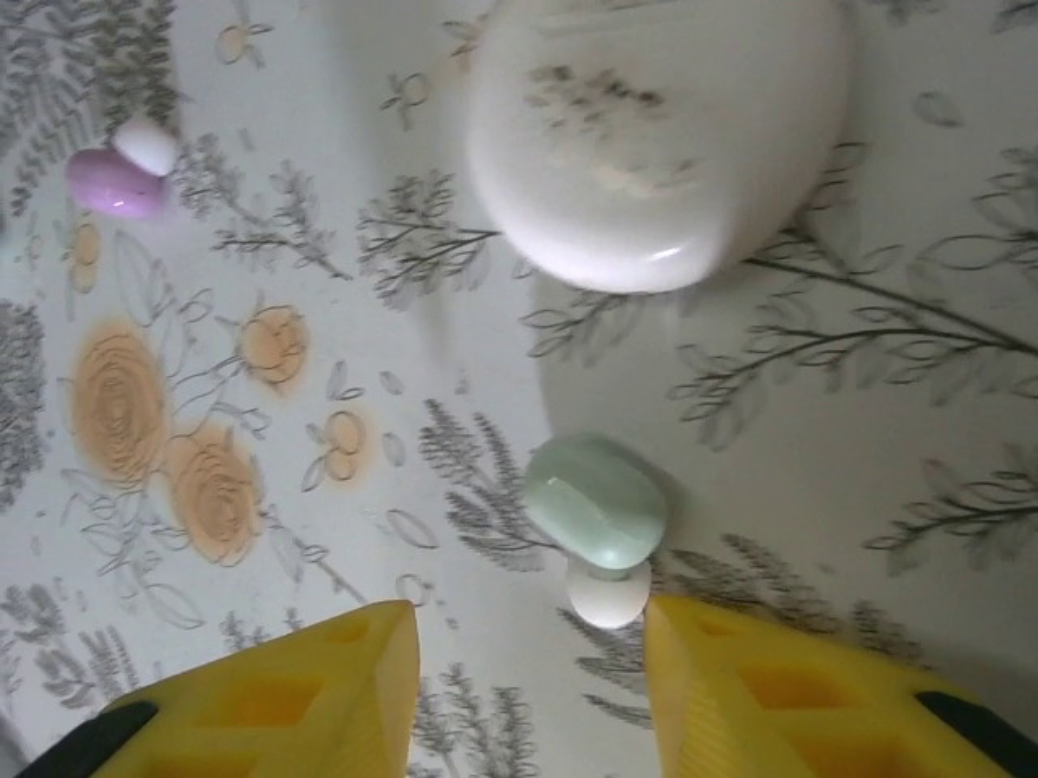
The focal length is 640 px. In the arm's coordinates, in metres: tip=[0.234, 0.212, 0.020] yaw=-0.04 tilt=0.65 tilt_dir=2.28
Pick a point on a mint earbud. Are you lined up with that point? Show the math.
Mint earbud: pixel (599, 503)
Where the gripper would land if lowered straight down: (559, 609)
Offset right in the picture ≈ 0.009 m
Offset up in the picture ≈ 0.018 m
Picture right, in the arm's axes = (cos(yaw), sin(yaw)) = (cos(-0.04), sin(-0.04)) = (0.999, -0.040)
Picture up, in the arm's axes = (-sin(yaw), cos(yaw)) = (0.040, 0.999)
Move = offset right · picture right + offset up · picture up = 0.009 · (0.999, -0.040) + 0.018 · (0.040, 0.999) = (0.010, 0.018) m
Goal = tip + move = (0.234, 0.212) + (0.010, 0.018) = (0.244, 0.230) m
Length of the move = √(0.010² + 0.018²) = 0.021 m
Lined up (within 0.02 m)? 0.021 ≥ 0.02, so no
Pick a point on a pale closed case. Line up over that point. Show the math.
Pale closed case: pixel (657, 136)
Where the gripper would land if lowered straight down: (559, 609)
Offset right in the picture ≈ 0.024 m
Offset up in the picture ≈ 0.064 m
Picture right, in the arm's axes = (cos(yaw), sin(yaw)) = (cos(-0.04), sin(-0.04)) = (0.999, -0.040)
Picture up, in the arm's axes = (-sin(yaw), cos(yaw)) = (0.040, 0.999)
Move = offset right · picture right + offset up · picture up = 0.024 · (0.999, -0.040) + 0.064 · (0.040, 0.999) = (0.027, 0.063) m
Goal = tip + move = (0.234, 0.212) + (0.027, 0.063) = (0.261, 0.275) m
Length of the move = √(0.027² + 0.063²) = 0.069 m
Lined up to begin with (within 0.02 m)? 0.069 ≥ 0.02, so no
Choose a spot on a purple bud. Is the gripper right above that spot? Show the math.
Purple bud: pixel (112, 182)
Where the gripper would land if lowered straight down: (559, 609)
Offset right in the picture ≈ -0.098 m
Offset up in the picture ≈ 0.083 m
Picture right, in the arm's axes = (cos(yaw), sin(yaw)) = (cos(-0.04), sin(-0.04)) = (0.999, -0.040)
Picture up, in the arm's axes = (-sin(yaw), cos(yaw)) = (0.040, 0.999)
Move = offset right · picture right + offset up · picture up = -0.098 · (0.999, -0.040) + 0.083 · (0.040, 0.999) = (-0.095, 0.087) m
Goal = tip + move = (0.234, 0.212) + (-0.095, 0.087) = (0.139, 0.299) m
Length of the move = √((-0.095)² + 0.087²) = 0.129 m
Lined up (within 0.02 m)? 0.129 ≥ 0.02, so no
